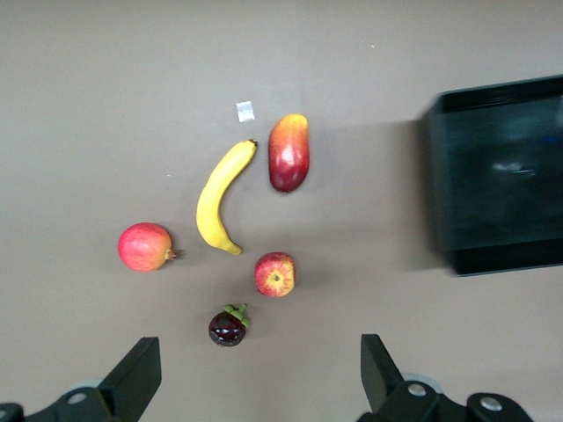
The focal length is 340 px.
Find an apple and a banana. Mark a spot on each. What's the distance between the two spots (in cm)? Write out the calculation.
Apple: pixel (274, 268), depth ≈ 53.1 cm
Banana: pixel (212, 229), depth ≈ 54.0 cm
Offset across the image ≈ 11.6 cm
Depth offset = 54.0 − 53.1 = 0.9 cm
Total distance = √(offset across the image² + depth offset²) = √(11.6² + 0.9²) = 11.6 cm
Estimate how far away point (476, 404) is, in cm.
9.6
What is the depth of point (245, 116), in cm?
55.0
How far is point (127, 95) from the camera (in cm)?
53.7
